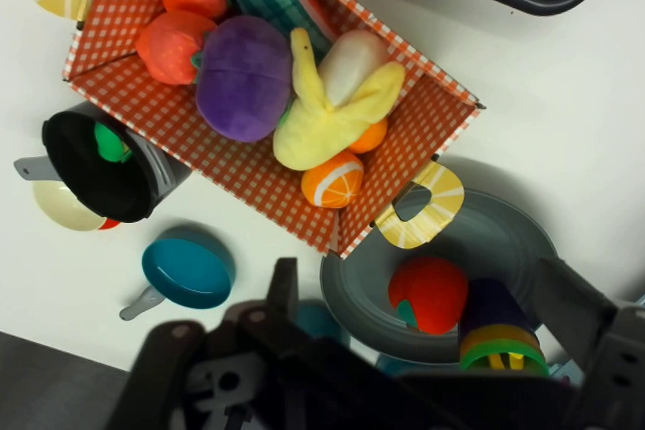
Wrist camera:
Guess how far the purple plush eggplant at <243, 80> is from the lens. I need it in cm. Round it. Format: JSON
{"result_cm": 29}
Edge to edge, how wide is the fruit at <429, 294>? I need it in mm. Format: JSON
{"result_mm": 78}
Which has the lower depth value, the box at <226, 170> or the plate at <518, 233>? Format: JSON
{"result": "box"}
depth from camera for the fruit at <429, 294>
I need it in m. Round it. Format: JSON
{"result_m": 0.43}
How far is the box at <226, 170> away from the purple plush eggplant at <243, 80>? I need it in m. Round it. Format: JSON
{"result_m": 0.10}
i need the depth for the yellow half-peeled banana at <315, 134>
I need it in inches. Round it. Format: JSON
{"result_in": 13}
